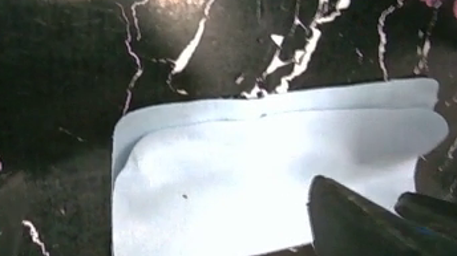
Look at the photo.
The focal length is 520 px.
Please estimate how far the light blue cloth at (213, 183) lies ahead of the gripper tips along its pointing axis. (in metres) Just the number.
0.027
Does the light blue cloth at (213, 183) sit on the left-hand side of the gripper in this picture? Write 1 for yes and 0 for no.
0
